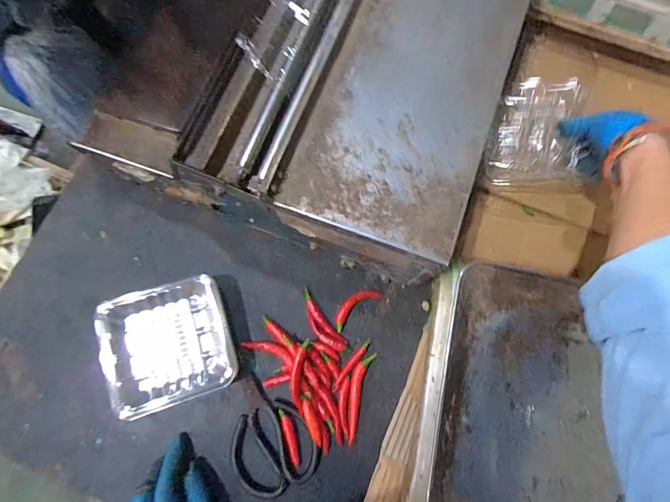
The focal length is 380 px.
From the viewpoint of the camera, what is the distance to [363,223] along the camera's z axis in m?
0.341

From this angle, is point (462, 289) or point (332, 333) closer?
point (462, 289)

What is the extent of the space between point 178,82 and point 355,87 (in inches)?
8.30

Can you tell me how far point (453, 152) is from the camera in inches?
14.09

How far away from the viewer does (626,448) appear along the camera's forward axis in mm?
222

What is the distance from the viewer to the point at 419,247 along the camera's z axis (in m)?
0.333

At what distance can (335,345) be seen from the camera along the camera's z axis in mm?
477

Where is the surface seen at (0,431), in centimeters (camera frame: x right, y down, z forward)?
(-38.6, 20.8, 46.4)

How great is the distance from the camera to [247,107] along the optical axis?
38.8 centimetres

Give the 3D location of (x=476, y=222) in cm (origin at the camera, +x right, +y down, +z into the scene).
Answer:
(19.2, -3.9, 49.7)

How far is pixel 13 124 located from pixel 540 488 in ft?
6.347

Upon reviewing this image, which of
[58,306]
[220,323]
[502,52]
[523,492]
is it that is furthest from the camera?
[58,306]

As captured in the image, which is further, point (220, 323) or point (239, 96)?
point (220, 323)

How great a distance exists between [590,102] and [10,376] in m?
0.864

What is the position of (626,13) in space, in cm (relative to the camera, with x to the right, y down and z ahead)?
(40.0, -32.7, 48.6)

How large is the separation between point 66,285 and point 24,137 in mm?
1409

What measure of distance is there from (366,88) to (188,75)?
21.1 cm

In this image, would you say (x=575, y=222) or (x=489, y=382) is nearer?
(x=489, y=382)

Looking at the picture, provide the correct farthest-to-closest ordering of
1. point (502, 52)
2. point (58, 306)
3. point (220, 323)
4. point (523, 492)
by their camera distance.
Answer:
1. point (58, 306)
2. point (220, 323)
3. point (502, 52)
4. point (523, 492)

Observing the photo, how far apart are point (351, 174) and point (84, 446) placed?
17.11 inches

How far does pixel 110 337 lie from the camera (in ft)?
1.477

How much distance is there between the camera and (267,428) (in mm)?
460

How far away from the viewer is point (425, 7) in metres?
0.389
